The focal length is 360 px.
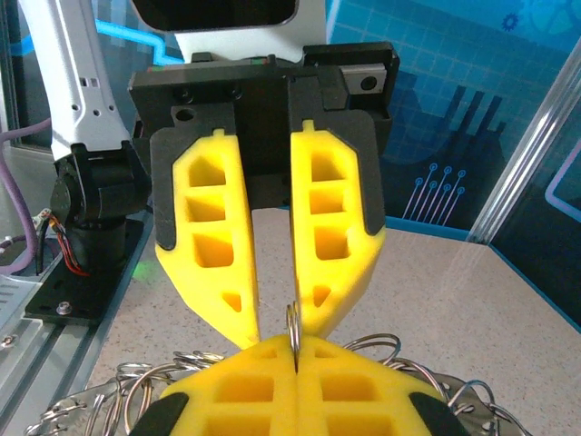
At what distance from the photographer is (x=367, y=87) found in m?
0.14

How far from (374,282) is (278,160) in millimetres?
451

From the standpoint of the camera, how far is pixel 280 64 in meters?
0.12

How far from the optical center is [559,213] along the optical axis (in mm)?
698

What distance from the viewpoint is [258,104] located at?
122 millimetres

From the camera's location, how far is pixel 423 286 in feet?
1.92

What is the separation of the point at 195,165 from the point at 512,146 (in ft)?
2.81

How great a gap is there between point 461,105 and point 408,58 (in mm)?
155

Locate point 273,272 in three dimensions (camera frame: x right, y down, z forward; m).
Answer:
(-0.026, 0.073, 0.516)

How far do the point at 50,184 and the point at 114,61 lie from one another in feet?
0.76

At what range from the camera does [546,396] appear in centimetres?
43.7

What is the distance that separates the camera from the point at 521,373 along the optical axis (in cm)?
46.0

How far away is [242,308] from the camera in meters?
0.10

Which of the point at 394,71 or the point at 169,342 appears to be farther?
the point at 169,342

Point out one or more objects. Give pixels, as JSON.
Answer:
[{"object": "keyring", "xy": [293, 320]}]

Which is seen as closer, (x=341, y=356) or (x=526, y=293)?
(x=341, y=356)

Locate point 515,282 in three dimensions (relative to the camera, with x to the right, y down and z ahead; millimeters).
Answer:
(437, 118, 689)

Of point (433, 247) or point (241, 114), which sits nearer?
point (241, 114)
